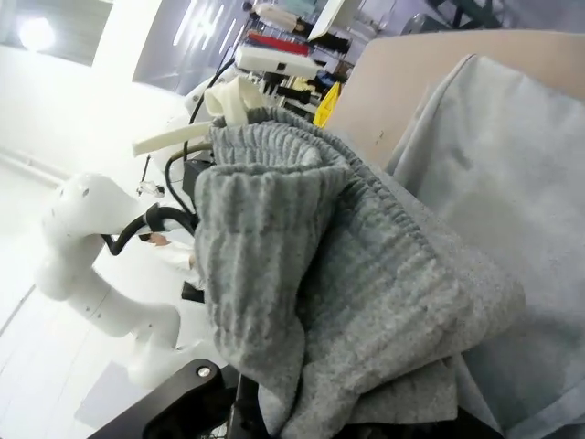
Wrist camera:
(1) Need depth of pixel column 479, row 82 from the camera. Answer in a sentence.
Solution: By my estimate, pixel column 479, row 82 is 0.26m from the camera.
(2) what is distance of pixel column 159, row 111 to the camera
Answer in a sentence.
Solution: Along the camera's viewing axis, pixel column 159, row 111 is 3.58m out.
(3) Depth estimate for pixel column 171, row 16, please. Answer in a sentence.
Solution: Looking through the camera, pixel column 171, row 16 is about 3.66m away.
